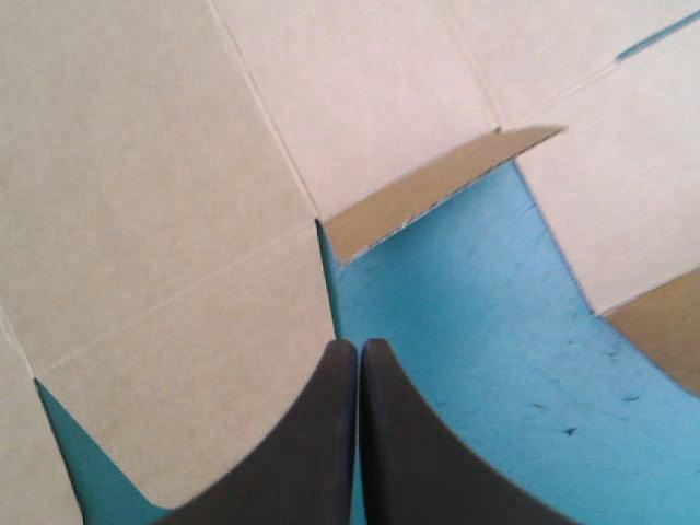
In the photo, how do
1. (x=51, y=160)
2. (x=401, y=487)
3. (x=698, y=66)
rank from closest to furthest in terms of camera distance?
(x=401, y=487), (x=698, y=66), (x=51, y=160)

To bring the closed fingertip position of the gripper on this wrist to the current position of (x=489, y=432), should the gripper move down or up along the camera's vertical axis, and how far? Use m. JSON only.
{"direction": "down", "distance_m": 0.067}

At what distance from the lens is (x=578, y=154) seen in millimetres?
265

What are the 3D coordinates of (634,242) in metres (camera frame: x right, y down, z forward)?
(0.139, 0.002, 0.265)

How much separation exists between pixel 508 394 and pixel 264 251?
0.472 feet

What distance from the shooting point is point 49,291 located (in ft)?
0.96

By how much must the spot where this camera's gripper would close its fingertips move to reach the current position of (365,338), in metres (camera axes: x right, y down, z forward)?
(0.007, 0.020, 0.158)

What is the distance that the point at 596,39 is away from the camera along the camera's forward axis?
0.857 ft

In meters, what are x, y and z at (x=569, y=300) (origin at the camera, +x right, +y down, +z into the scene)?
(0.109, 0.031, 0.270)

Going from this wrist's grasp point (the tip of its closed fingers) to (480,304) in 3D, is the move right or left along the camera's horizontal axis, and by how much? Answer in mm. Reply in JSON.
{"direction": "right", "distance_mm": 65}

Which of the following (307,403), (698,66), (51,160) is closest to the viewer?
(307,403)

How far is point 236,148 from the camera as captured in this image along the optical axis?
278 mm

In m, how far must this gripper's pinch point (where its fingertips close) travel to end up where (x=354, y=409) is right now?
0.03

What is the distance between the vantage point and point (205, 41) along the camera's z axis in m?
0.28

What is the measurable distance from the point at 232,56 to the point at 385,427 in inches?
9.28

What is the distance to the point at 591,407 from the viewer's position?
0.27 meters

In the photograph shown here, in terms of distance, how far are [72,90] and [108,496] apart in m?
0.22

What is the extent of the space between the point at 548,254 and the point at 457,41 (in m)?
0.11

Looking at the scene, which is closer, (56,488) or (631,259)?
(631,259)

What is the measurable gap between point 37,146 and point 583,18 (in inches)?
11.19

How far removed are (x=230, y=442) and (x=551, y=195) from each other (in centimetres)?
20.8

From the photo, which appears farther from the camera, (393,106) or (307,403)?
(393,106)

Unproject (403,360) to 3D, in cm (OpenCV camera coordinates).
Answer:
(2.8, 6.4, 27.9)

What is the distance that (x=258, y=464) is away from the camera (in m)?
0.07

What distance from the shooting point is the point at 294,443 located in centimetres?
7.8

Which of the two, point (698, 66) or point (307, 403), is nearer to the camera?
point (307, 403)

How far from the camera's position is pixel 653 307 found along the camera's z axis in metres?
0.26
